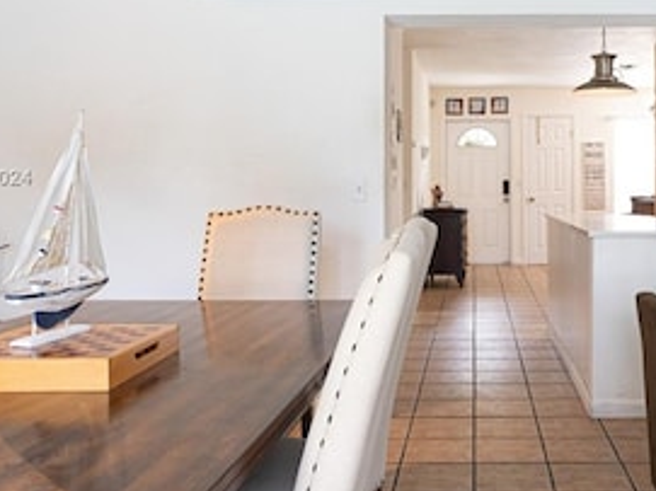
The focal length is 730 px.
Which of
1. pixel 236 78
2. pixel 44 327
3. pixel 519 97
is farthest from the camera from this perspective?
pixel 519 97

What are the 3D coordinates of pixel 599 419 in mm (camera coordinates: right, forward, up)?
(1290, 3352, -836)

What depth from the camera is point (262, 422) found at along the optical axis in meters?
1.35

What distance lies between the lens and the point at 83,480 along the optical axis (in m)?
1.15

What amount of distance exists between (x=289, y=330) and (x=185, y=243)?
1.93 metres

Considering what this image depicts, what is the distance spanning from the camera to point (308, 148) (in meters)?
3.76

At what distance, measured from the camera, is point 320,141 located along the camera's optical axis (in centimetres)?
374

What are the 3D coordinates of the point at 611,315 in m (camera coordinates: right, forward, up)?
(1.37, 3.36, -0.35)

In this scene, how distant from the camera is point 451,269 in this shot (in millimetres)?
7486

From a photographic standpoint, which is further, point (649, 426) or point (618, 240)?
point (618, 240)

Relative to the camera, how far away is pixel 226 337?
206 cm

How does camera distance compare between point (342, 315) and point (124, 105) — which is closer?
point (342, 315)

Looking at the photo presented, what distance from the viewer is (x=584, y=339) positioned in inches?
142

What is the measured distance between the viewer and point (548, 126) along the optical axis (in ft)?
28.6

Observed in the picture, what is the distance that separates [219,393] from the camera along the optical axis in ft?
5.08

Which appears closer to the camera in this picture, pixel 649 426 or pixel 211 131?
pixel 649 426

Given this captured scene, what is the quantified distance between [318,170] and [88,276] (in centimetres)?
204

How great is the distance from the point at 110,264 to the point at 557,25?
2.60 m

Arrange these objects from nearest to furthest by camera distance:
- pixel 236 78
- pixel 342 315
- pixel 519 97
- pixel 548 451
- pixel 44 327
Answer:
pixel 44 327, pixel 342 315, pixel 548 451, pixel 236 78, pixel 519 97

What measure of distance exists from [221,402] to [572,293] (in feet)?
10.1

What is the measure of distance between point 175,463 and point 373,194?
2624mm

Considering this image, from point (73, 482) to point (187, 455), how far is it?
0.15 meters

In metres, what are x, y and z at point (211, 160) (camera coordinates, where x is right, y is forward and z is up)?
(-0.55, 3.86, 0.44)
